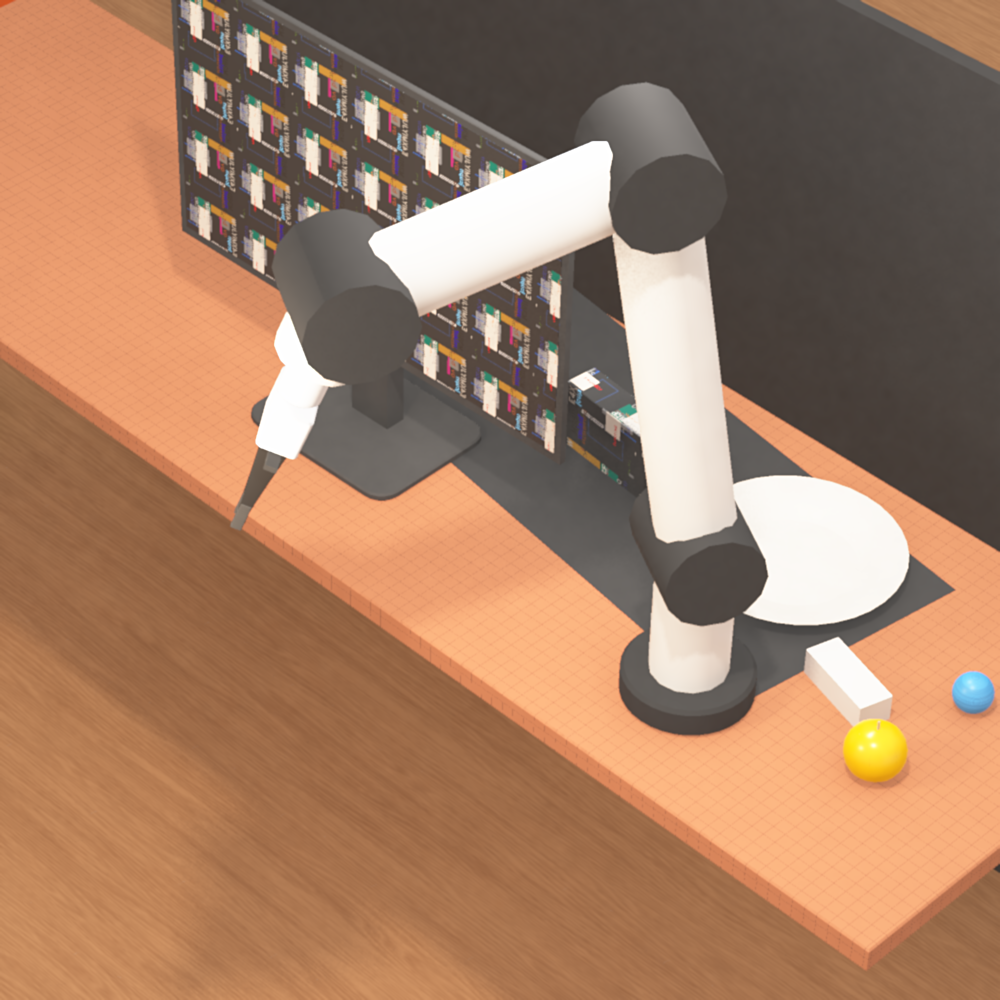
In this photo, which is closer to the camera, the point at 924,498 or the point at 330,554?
the point at 330,554

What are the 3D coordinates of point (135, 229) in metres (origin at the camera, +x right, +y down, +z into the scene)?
(-0.432, -0.321, 4.013)

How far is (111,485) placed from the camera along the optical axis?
480.2 cm

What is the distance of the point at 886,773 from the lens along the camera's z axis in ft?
10.840

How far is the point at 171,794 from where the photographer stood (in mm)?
4336

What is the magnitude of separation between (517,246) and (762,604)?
71.9 cm

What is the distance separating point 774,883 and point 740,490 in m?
0.557

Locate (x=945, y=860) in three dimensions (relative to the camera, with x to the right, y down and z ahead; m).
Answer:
(0.428, 0.347, 3.255)

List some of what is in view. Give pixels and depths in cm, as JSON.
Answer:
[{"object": "block", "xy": [847, 682], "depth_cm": 339.6}, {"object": "monitor", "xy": [391, 162], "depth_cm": 346.9}]

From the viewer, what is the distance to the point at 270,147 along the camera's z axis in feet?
11.841

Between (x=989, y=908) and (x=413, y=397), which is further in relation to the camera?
(x=989, y=908)

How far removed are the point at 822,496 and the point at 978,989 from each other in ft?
2.622

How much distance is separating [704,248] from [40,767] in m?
1.639

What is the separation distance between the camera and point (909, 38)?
370.6cm

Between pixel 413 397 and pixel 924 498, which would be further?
pixel 924 498

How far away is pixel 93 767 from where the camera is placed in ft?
14.339

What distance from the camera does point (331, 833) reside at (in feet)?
14.075

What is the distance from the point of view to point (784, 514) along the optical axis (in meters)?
3.631
